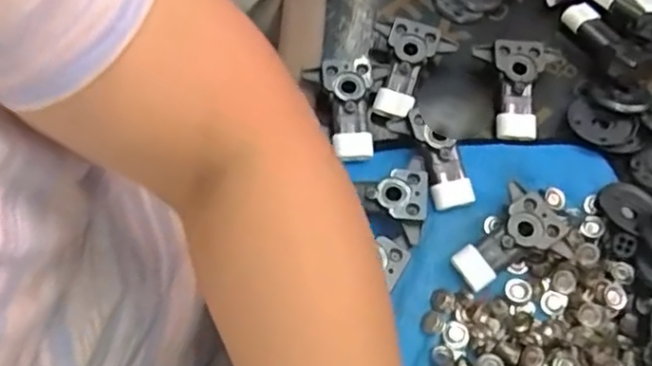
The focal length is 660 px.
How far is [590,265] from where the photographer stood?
0.415 metres

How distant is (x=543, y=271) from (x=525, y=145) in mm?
84

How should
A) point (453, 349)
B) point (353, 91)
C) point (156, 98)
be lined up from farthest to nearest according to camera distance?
point (353, 91) > point (453, 349) > point (156, 98)

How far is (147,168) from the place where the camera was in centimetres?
26.1

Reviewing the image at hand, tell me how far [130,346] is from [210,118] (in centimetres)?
16.8

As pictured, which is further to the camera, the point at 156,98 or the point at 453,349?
the point at 453,349

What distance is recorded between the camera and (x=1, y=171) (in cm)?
25.2

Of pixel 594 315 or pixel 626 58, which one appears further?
pixel 626 58

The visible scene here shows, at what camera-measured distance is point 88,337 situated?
0.334 meters

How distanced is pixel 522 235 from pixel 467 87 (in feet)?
0.413

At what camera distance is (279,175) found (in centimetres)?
26.1

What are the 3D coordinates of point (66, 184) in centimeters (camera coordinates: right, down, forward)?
(-11.4, 0.1, 28.9)

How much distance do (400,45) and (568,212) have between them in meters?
0.156

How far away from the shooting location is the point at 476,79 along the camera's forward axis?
1.561ft

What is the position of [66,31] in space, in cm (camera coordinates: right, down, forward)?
(-8.4, -4.9, 21.3)

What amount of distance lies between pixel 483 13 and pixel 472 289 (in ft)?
0.687

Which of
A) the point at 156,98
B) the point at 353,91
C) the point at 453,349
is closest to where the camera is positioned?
the point at 156,98

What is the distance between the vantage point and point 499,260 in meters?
0.403

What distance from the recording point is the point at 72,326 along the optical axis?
0.333 m

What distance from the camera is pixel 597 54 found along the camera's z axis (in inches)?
18.27

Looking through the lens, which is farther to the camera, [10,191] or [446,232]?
[446,232]

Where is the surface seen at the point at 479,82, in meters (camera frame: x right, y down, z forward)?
(0.110, -0.072, 0.475)

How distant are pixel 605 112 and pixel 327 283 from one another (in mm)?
272
